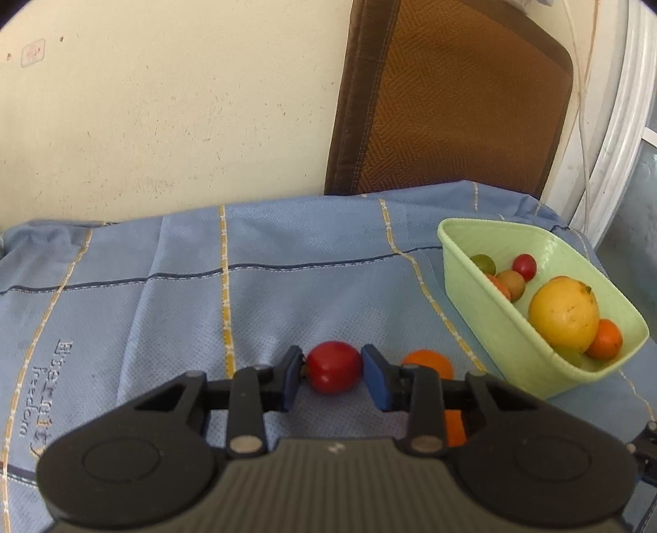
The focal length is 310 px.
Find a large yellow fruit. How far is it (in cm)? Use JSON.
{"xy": [564, 311], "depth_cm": 16.7}
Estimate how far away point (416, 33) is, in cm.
20.8
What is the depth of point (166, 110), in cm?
21.5
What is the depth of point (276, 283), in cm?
22.0
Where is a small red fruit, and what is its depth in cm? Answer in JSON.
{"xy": [334, 365], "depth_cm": 13.7}
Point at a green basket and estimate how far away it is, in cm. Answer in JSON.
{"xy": [523, 356], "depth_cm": 14.7}
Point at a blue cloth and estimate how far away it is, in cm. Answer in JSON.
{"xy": [106, 311], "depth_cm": 17.1}
